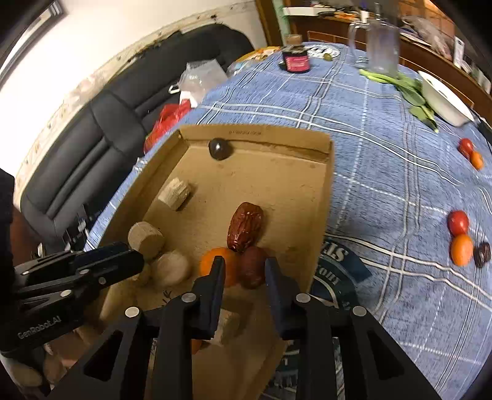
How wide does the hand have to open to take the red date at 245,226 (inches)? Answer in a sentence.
To grasp the red date at 245,226, the gripper must open about 1.0 in.
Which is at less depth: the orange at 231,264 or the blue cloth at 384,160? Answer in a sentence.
Of the orange at 231,264 and the blue cloth at 384,160, the shallower in depth is the orange.
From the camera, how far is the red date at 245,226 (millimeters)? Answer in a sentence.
Relative to the camera, the red date at 245,226 sits at a depth of 154 mm.
